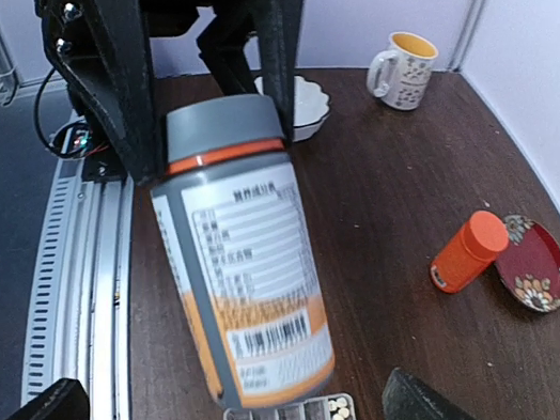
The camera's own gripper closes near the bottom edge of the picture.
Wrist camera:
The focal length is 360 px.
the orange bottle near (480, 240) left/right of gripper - right
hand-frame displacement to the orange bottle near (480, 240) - right 253 mm, down 67 mm, forward 210 mm
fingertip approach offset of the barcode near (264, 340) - 19 mm
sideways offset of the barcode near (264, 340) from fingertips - right 9 mm
